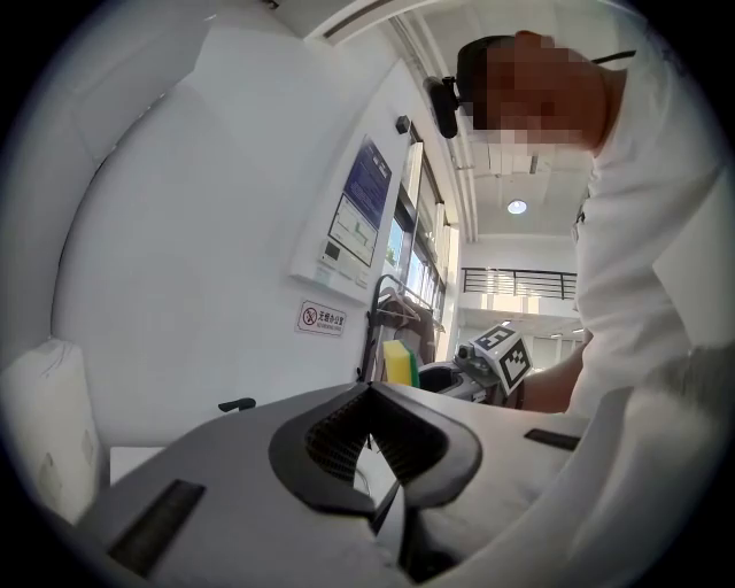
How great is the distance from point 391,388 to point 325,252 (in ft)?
1.87

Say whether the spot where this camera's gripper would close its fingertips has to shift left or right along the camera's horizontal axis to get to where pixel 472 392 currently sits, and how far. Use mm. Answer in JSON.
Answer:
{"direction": "right", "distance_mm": 124}

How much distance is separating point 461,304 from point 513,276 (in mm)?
1639

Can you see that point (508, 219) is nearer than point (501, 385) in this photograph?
No

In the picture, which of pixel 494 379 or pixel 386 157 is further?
pixel 386 157

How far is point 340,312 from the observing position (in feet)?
2.51

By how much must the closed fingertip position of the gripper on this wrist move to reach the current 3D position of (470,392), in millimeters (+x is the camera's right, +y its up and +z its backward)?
(121, -69, -71)

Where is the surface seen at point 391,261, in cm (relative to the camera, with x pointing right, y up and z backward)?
(26.1, 36.0, -183.8)

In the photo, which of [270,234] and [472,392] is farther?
[270,234]

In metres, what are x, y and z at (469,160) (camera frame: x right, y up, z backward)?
(2.062, 2.715, -2.676)

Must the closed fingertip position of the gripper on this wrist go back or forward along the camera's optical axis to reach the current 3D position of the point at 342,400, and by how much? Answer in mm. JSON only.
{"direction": "back", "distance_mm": 22}

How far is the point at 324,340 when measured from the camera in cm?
69.7

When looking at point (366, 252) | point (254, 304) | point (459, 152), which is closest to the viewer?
point (254, 304)

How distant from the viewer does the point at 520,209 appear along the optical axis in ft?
10.48

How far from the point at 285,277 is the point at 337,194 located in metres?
0.39

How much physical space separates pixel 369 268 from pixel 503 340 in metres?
0.70

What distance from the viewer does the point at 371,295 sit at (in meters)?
0.89

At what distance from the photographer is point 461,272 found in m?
4.59

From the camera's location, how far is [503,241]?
4.05 meters

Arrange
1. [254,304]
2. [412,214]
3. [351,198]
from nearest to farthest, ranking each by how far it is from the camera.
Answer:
[254,304] → [351,198] → [412,214]

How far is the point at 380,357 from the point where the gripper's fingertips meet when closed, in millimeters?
946

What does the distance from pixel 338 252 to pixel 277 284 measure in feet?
0.87

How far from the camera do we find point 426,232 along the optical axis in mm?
2475

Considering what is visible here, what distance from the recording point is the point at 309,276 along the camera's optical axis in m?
0.57

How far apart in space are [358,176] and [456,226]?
4474 millimetres

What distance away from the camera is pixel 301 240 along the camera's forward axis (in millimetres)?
566

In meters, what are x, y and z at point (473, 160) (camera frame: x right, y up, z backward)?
(2.338, 2.947, -2.872)
